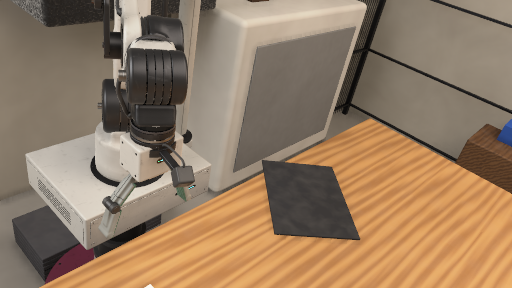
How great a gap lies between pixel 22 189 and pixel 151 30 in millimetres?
1770

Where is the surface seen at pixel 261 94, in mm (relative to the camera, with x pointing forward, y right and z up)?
(2100, 27, 243)

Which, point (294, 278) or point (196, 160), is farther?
point (196, 160)

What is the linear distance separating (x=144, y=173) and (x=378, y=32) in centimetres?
281.1

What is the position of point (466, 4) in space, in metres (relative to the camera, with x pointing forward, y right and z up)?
(2.641, 1.299, 0.861)

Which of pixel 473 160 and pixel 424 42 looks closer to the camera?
pixel 473 160

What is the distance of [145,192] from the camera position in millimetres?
1059

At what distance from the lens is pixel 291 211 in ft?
3.609

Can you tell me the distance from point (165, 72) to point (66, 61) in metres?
1.544

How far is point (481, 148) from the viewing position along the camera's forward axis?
7.703ft

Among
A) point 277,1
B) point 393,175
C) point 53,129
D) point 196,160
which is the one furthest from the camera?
point 277,1

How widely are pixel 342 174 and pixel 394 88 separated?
2.040m

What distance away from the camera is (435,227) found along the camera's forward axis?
1.163 meters

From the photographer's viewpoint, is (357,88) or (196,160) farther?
(357,88)

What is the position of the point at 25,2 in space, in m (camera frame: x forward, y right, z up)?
(1.379, -0.743, 0.456)

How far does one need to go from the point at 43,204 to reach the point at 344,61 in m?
1.810

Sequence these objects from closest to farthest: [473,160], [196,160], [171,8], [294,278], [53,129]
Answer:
[294,278] → [196,160] → [171,8] → [53,129] → [473,160]

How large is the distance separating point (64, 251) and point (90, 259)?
24.4cm

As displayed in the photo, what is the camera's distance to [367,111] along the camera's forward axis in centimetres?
333.2

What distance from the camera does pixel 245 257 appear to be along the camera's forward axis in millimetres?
951

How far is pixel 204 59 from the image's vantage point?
2.013 meters

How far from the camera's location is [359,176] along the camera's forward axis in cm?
130.1

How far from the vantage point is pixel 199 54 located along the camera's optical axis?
202.7cm
